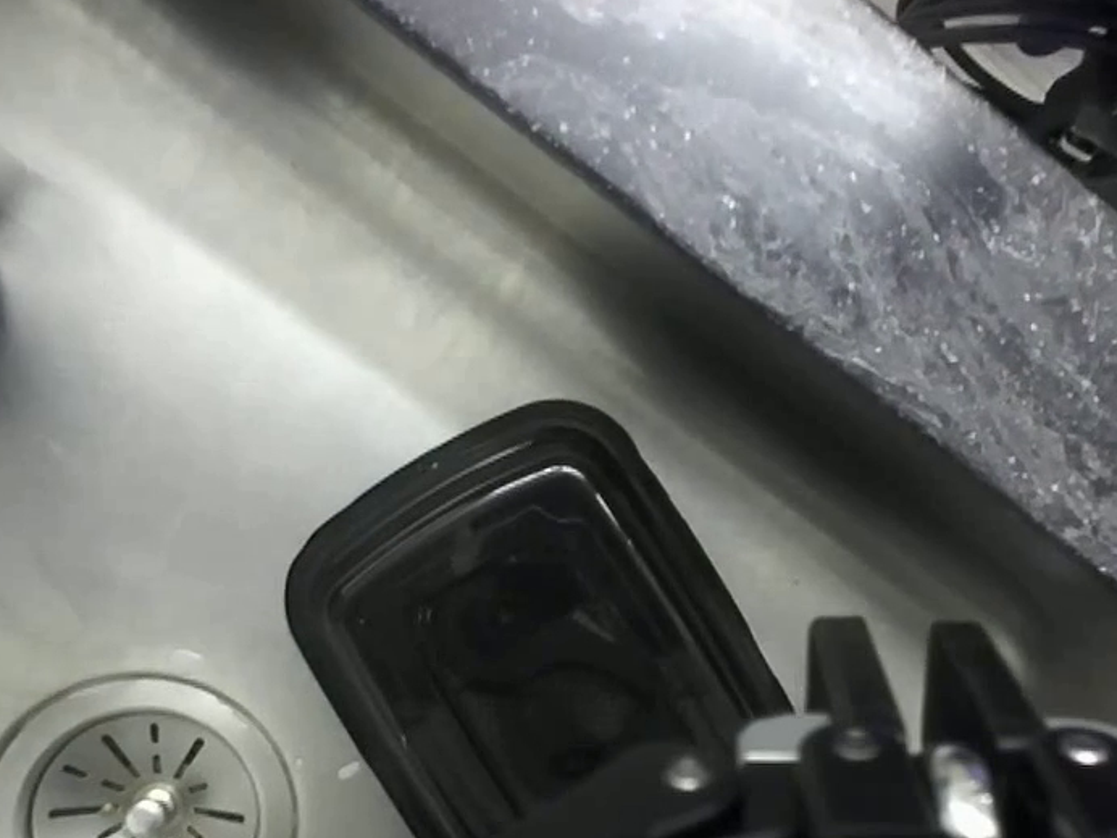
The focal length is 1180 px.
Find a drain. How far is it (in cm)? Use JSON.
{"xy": [134, 798], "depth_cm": 47.1}
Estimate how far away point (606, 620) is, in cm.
45.4
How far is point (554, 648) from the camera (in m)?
0.451
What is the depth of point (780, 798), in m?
0.126
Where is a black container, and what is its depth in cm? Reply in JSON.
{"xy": [514, 617], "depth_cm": 44.6}
